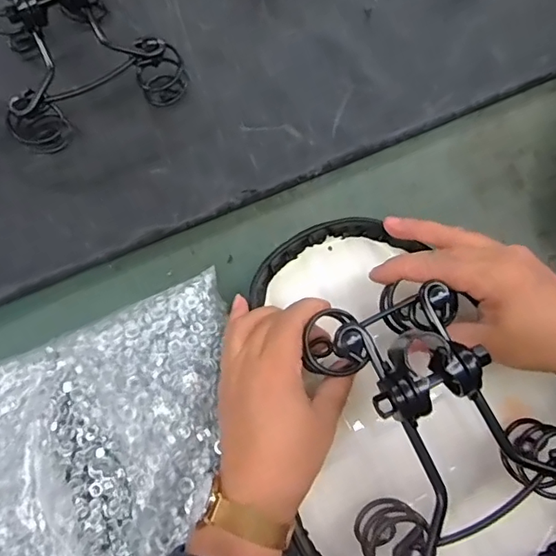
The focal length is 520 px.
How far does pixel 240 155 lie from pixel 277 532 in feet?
1.011

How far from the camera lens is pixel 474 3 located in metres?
0.513

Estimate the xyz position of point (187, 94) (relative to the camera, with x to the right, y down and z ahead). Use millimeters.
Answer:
(-86, -172, 481)

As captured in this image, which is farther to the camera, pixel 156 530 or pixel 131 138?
pixel 131 138

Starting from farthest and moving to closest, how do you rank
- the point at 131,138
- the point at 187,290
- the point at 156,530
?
the point at 131,138
the point at 187,290
the point at 156,530

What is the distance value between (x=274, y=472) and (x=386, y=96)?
35.5cm

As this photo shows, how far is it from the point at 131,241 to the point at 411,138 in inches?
10.92

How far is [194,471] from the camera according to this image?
1.234 feet

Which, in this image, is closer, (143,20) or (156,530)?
(156,530)

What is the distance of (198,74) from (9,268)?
244mm

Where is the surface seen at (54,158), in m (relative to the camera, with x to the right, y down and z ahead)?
(-0.204, -0.109, 0.466)

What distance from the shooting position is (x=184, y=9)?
1.661 feet

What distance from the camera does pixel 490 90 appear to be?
48.8 centimetres

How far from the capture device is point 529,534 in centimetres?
35.9

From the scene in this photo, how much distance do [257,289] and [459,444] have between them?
0.601ft

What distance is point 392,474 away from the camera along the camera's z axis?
0.365 metres

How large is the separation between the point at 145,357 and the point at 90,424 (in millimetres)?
63

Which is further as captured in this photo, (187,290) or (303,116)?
(303,116)

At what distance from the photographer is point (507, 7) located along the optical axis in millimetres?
513

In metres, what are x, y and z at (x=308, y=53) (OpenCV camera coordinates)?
(0.030, -0.219, 0.499)

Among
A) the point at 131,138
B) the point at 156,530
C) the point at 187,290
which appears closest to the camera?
the point at 156,530

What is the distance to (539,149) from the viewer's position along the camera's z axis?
485mm

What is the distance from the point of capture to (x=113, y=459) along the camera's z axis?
381mm
